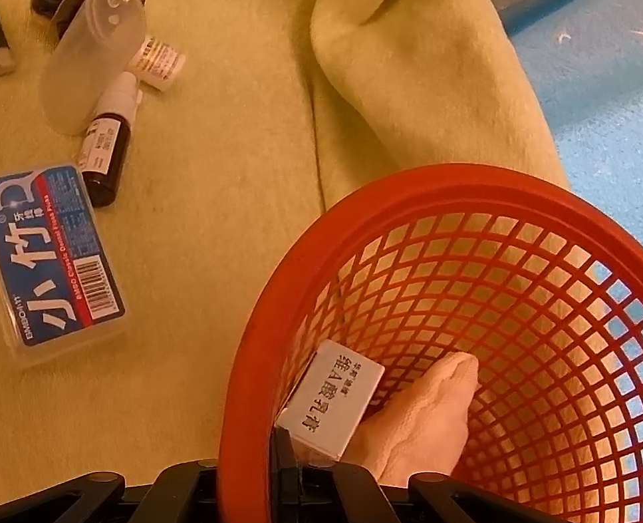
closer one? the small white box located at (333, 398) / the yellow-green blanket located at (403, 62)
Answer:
Going with the small white box.
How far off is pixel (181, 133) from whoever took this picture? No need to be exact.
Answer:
26 cm or so.
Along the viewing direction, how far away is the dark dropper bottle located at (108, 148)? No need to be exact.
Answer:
Depth: 21 cm.
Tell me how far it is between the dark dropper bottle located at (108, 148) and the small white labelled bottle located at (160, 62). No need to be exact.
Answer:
Roughly 6 cm.
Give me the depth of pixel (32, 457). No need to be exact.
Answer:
Maybe 17 cm.
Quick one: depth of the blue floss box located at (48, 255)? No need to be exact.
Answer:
Somewhere near 18 cm.
